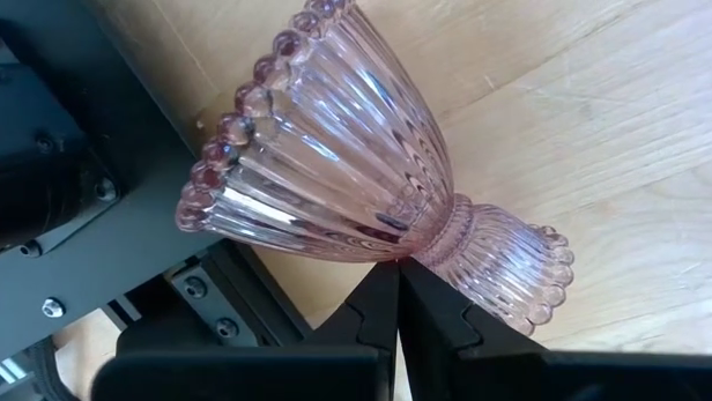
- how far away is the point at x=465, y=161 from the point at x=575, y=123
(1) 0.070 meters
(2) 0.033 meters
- 2
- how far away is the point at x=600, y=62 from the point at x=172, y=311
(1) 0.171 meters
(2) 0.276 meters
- 1
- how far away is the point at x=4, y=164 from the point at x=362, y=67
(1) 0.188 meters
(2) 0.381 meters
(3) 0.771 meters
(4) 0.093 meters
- 4
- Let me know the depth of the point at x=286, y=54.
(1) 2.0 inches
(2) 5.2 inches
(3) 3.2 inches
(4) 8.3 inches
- 3
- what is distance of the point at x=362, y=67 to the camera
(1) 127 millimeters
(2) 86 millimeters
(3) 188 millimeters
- 2
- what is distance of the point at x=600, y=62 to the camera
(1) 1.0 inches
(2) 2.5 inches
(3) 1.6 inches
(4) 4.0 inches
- 4
